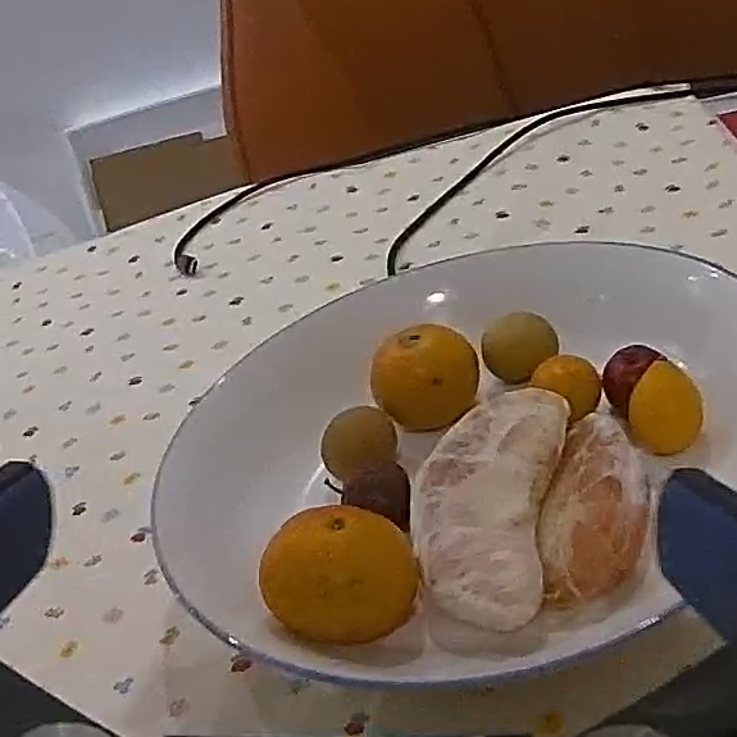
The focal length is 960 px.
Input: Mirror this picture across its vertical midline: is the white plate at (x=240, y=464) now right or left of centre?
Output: right
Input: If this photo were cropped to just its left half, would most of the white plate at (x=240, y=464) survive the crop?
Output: yes
